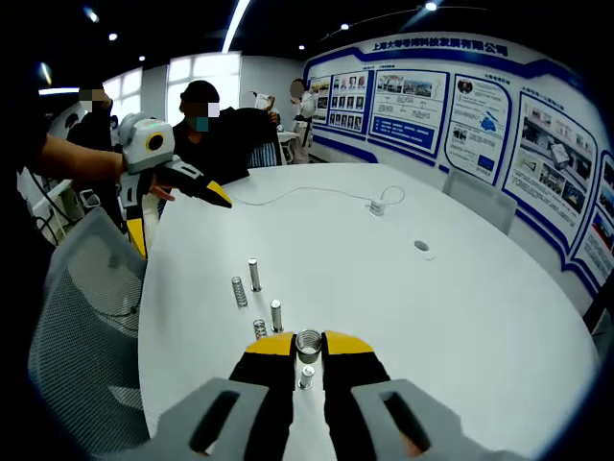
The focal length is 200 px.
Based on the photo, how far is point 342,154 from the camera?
332.9 centimetres

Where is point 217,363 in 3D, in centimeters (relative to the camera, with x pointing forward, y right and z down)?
(19.6, -11.5, 15.5)

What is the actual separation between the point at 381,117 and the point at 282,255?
2.762m

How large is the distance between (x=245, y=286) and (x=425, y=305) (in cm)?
30.7

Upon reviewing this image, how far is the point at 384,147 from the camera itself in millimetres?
2455

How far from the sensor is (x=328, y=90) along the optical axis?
3.095 meters

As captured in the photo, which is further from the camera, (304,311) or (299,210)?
(299,210)

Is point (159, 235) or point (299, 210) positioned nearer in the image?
point (159, 235)

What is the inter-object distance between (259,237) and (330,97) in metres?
3.788

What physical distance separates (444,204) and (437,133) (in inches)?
62.44

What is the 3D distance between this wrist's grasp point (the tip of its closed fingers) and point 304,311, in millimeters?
163

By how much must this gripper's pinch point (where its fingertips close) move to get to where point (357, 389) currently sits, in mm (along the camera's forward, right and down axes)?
(-74, 11, -12)

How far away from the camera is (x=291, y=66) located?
11.328 feet

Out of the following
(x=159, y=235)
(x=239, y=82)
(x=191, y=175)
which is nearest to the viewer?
(x=191, y=175)

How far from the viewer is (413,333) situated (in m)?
0.251

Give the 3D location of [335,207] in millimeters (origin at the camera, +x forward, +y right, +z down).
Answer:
(568, 71, -85)

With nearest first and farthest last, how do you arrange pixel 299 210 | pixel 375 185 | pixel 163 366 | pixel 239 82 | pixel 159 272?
pixel 163 366 < pixel 159 272 < pixel 299 210 < pixel 375 185 < pixel 239 82

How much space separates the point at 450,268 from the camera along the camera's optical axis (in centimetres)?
38.1

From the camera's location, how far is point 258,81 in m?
3.388

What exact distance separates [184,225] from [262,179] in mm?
371

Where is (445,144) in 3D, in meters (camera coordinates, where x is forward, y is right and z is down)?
(1.636, 1.442, -0.996)

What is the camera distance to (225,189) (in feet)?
2.066

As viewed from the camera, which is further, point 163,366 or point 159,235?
point 159,235

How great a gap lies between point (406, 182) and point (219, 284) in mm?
920

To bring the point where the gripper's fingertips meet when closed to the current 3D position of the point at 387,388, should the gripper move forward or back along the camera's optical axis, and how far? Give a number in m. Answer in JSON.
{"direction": "back", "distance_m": 0.076}

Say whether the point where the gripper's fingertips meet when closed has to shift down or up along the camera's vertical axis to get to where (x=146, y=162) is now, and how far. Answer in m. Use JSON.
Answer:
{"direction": "up", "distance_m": 0.163}

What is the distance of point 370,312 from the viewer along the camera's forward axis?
11.21 inches
